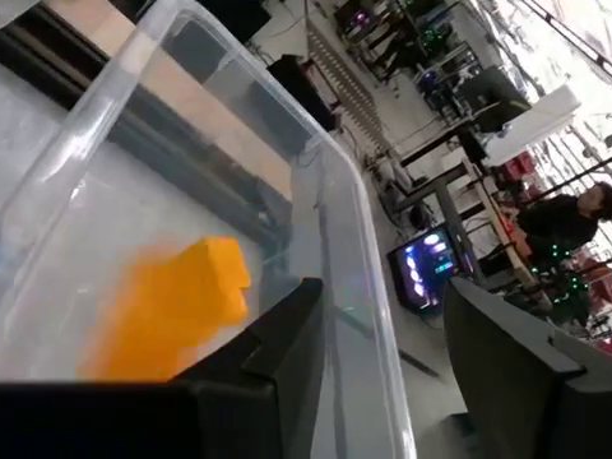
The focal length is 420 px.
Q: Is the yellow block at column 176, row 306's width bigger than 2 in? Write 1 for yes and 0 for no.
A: 1
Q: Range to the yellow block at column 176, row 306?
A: 285 mm from the camera.
